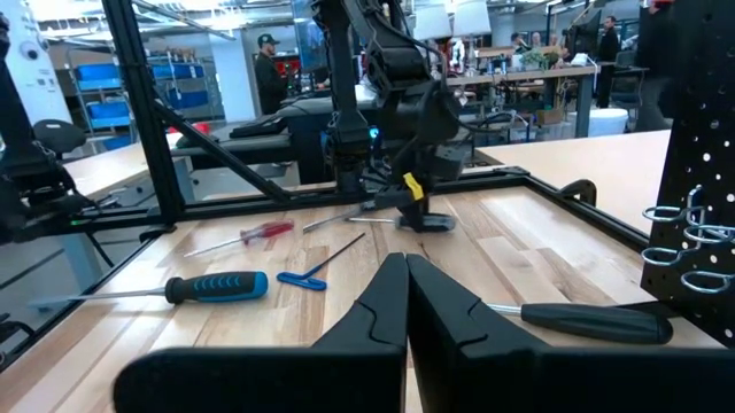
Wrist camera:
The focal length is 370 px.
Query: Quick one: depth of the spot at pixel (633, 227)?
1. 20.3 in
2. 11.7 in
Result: 1. 20.3 in
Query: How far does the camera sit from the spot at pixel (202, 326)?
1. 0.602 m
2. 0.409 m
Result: 2. 0.409 m
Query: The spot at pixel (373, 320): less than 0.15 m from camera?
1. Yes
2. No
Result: 1. Yes
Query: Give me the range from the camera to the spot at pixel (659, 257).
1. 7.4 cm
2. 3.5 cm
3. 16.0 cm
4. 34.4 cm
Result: 4. 34.4 cm
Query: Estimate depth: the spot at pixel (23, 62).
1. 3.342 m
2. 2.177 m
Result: 1. 3.342 m
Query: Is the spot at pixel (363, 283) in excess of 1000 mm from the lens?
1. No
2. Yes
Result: 1. No
